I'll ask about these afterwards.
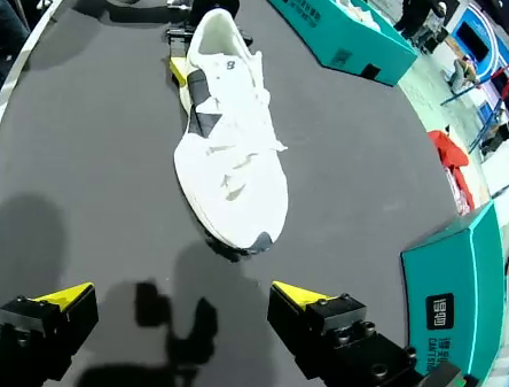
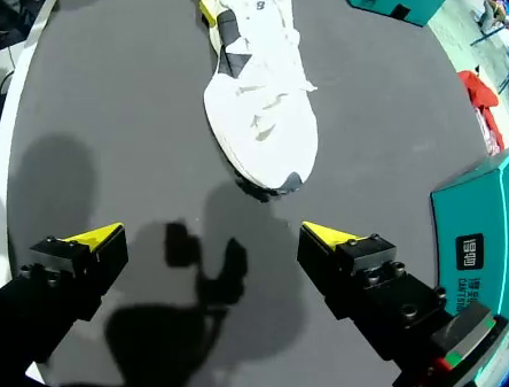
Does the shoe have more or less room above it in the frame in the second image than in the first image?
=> Less.
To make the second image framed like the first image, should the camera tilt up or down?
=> Up.
